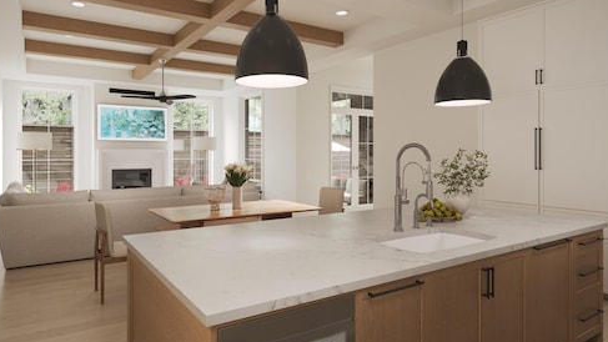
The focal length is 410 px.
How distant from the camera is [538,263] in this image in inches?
86.3

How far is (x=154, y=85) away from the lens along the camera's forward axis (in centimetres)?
798

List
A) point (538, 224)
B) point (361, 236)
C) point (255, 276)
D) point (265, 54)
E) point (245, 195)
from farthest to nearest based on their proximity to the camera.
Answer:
point (245, 195), point (538, 224), point (361, 236), point (265, 54), point (255, 276)

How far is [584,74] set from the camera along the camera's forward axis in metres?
3.59

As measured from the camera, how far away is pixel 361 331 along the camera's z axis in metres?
1.45

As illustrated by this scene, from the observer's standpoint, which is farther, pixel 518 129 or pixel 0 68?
pixel 0 68

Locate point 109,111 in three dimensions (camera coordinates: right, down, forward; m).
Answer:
(-3.73, -1.13, 7.51)

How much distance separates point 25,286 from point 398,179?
340 cm

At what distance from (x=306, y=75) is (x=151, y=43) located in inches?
171

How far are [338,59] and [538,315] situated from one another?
4.56 m

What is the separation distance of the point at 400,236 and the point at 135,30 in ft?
15.3

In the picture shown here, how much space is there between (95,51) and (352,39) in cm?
402

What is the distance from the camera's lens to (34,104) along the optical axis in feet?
23.2

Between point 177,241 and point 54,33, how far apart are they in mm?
4218

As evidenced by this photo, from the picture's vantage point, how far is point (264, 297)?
121 cm

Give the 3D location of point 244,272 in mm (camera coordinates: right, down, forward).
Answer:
(-214, 357, 1447)

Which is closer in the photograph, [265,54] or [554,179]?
[265,54]

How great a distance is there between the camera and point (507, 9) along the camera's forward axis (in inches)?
158

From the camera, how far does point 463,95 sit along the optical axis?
2429mm

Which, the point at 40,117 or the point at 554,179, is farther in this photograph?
the point at 40,117

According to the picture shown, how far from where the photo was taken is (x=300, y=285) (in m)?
1.33

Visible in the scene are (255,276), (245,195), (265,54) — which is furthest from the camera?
(245,195)

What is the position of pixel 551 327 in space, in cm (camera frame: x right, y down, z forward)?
(127, 81, 230)
